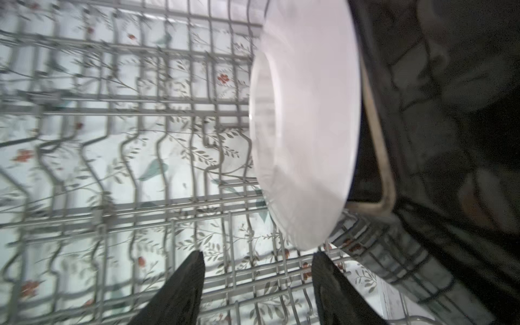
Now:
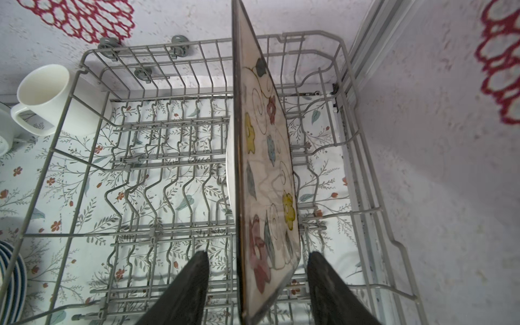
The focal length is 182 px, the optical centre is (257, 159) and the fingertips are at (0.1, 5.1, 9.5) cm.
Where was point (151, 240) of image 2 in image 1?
[98, 230]
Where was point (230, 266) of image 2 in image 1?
[229, 254]
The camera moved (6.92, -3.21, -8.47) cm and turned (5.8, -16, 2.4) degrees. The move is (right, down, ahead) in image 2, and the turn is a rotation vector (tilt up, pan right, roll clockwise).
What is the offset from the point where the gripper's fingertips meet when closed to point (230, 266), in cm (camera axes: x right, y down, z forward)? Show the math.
Match in image 1: (229, 254)
Lens distortion: small
Without the rotation = (229, 254) rotated by (-5.8, 16, -2.4) degrees = (285, 279)
Parallax in x = 285 − 230 = 55 px
Pixels from centre = 285 − 257 = 28 px
Depth = (focal length × move right − pixels from centre × move ahead) / parallax = (182 × 6.92 − 28 × (-8.47)) / 55 = (1259.44 − (-237.16)) / 55 = 1496.6 / 55 = 27.2 cm
Right of the camera ≈ -4.2 cm
Down from the camera ≈ 14.9 cm
Offset = (right, down, depth) − fingertips = (-4.2, 14.9, 27.2) − (0.1, 5.1, 9.5) = (-4.3, 9.8, 17.7) cm
Between the fingers? no
